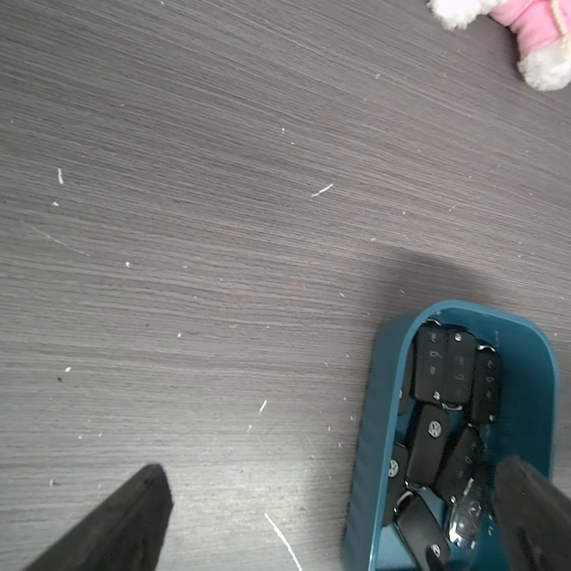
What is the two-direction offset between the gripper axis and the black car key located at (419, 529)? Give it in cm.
Right by 7.5cm, then down by 20.6cm

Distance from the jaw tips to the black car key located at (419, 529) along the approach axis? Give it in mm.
110mm

